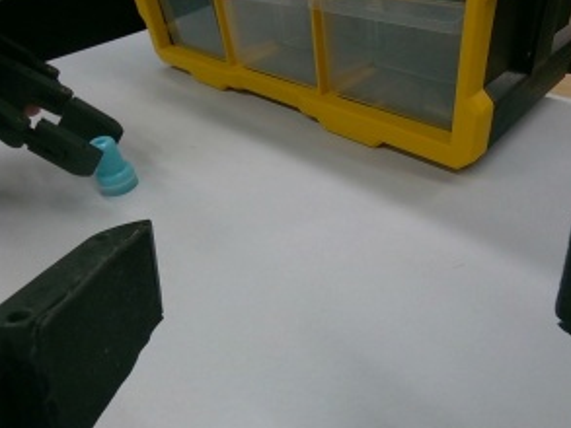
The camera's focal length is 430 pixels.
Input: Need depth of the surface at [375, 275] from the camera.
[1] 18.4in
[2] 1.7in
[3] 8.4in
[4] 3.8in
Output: [3] 8.4in
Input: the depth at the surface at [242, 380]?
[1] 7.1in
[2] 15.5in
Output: [1] 7.1in
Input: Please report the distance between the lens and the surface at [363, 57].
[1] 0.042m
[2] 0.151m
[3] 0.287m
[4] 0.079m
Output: [3] 0.287m
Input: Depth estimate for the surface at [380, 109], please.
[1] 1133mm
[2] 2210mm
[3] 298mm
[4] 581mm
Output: [3] 298mm
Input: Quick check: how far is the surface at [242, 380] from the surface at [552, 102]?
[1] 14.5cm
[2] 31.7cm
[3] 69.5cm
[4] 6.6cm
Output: [2] 31.7cm
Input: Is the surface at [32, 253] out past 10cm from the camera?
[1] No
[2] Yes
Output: [2] Yes
